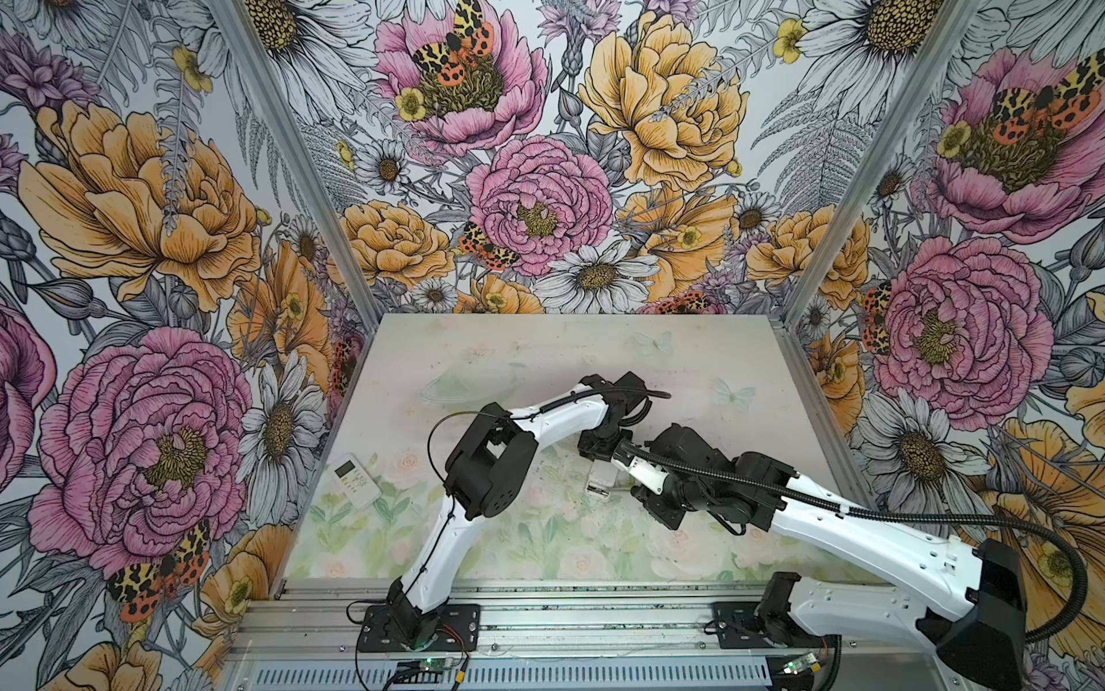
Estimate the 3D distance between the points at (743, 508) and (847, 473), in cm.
61.1
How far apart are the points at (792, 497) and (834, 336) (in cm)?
76.2
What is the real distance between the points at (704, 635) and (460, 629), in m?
0.42
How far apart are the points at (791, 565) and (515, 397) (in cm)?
67.8
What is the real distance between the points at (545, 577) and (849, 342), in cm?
86.6
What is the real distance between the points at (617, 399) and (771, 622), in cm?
40.4
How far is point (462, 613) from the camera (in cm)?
76.5
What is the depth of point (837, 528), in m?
0.47
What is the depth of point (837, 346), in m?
1.08
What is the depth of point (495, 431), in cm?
61.0
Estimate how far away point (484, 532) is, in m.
0.86
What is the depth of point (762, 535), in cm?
85.7
